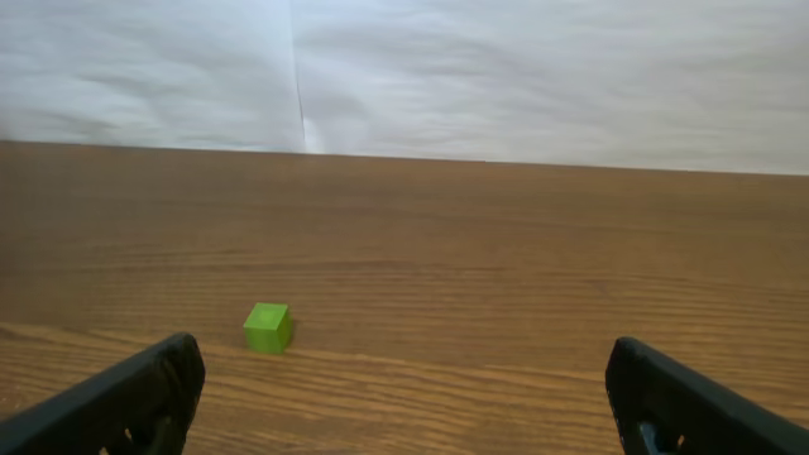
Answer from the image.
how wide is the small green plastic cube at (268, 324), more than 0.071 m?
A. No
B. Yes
A. No
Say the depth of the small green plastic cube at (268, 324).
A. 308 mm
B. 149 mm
A. 308 mm
